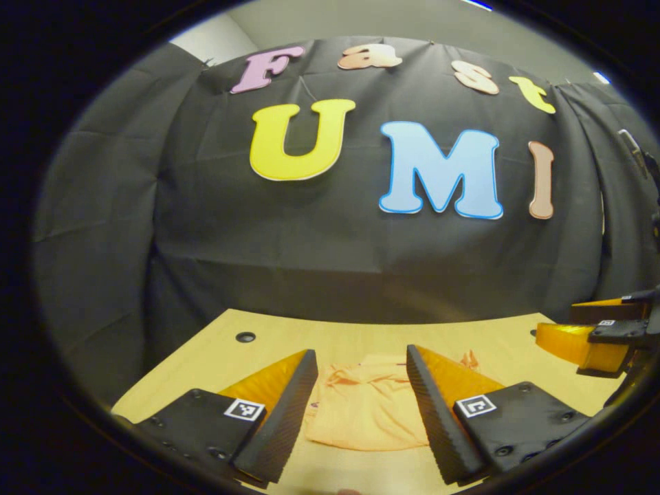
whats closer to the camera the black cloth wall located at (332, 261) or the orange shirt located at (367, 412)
Should be the orange shirt.
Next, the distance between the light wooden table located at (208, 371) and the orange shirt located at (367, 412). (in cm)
35.7cm or so.
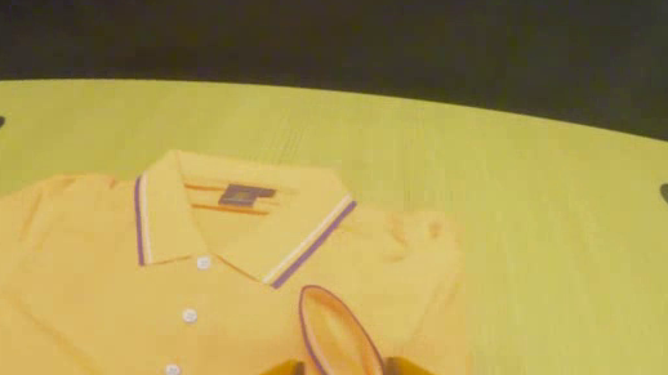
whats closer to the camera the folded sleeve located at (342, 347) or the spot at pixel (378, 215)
Should be the folded sleeve located at (342, 347).
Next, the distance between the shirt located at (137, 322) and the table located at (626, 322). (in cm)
33.4cm or so.
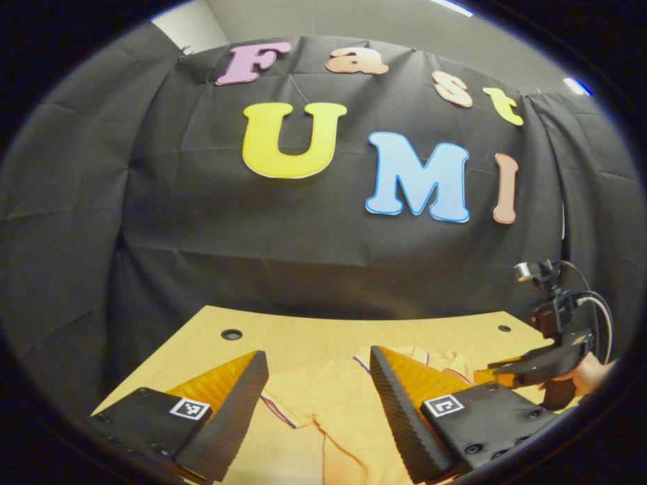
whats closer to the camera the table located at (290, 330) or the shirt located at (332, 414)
Should be the shirt.
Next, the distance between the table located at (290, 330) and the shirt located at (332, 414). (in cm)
33.9cm or so.
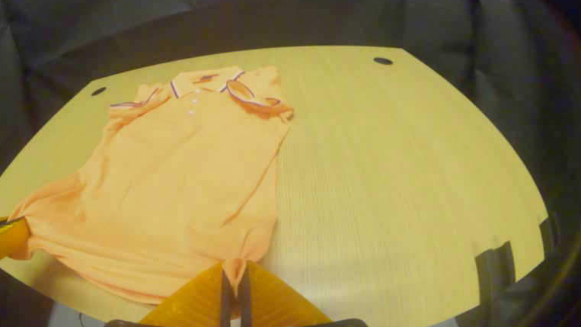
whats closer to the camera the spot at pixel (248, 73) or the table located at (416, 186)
Should be the table located at (416, 186).
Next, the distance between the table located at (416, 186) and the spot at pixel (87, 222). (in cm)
41.9cm or so.
